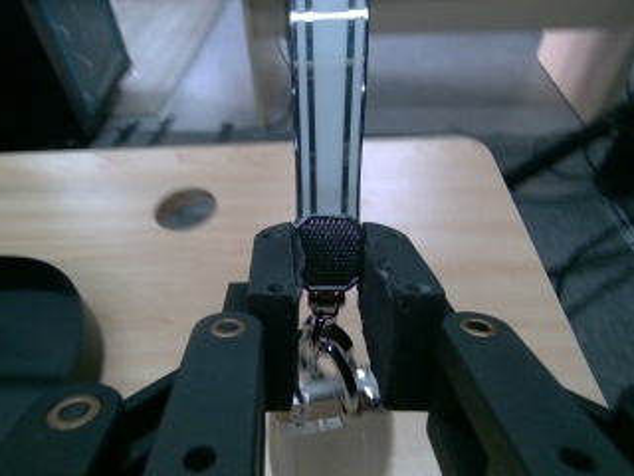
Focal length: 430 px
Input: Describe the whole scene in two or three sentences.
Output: Two black gripper jaws hold a dark, textured piece with shiny metal hardware below it and a pale, dark-striped strip extending above it. Beneath them is a light wooden tabletop with a rounded corner and a round hole. Dark objects and a grey floor are visible in the background.
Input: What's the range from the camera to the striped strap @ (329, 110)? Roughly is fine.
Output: 9 centimeters
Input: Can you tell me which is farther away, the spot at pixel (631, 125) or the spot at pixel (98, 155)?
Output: the spot at pixel (631, 125)
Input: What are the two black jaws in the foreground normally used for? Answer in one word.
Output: Gripping
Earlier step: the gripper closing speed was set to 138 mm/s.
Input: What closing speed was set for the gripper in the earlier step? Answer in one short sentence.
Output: The gripper closing speed was set to 138 mm/s.
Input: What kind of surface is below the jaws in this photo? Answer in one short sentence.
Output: It is a light wooden tabletop.
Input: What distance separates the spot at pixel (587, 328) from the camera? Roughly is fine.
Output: 97 centimeters
